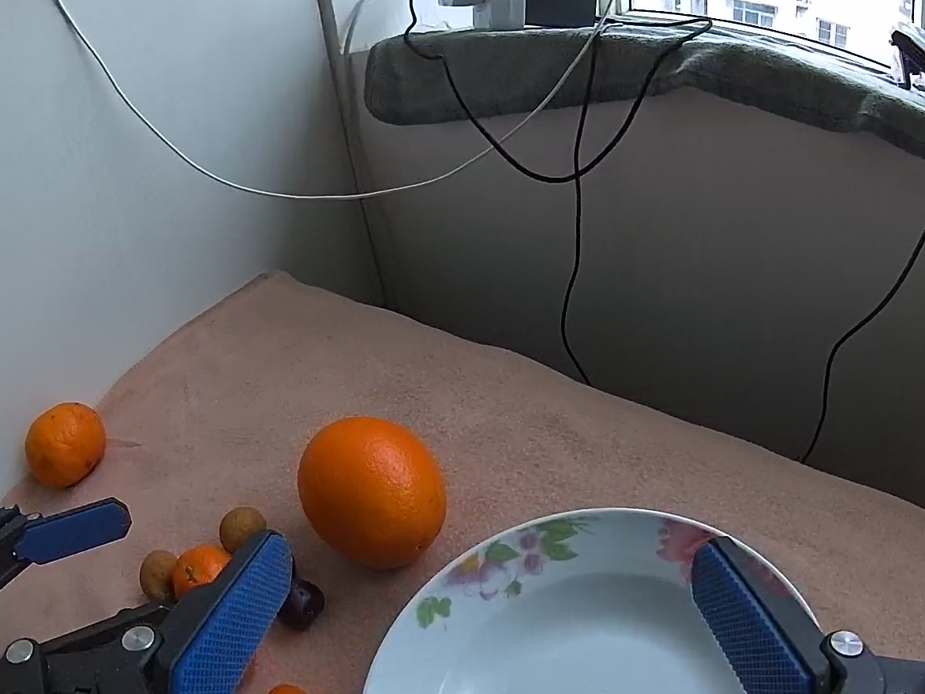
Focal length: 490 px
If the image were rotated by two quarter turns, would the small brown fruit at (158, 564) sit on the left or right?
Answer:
right
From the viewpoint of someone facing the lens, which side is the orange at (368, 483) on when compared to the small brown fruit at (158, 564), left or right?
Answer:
left
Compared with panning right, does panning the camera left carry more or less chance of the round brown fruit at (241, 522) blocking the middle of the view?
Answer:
more
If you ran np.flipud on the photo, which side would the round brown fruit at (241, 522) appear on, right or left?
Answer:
left
